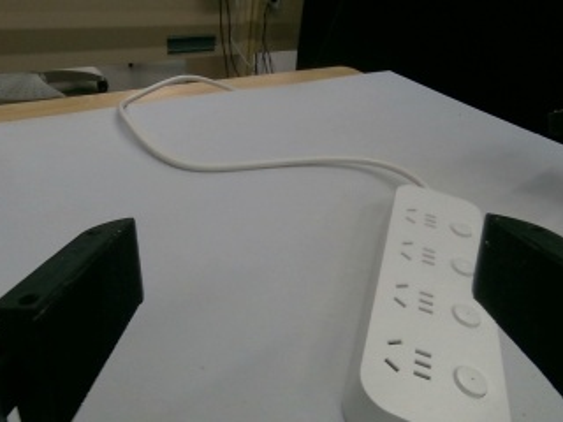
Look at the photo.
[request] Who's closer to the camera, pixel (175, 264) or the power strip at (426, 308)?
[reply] the power strip at (426, 308)
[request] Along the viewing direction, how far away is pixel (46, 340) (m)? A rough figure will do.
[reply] ~0.06 metres
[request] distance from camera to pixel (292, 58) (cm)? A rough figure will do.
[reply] ~167 centimetres
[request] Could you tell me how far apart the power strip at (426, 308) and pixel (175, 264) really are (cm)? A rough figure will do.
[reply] ~16 centimetres
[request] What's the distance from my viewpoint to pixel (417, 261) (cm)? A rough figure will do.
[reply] ~25 centimetres
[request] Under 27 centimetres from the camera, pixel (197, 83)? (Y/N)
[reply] N
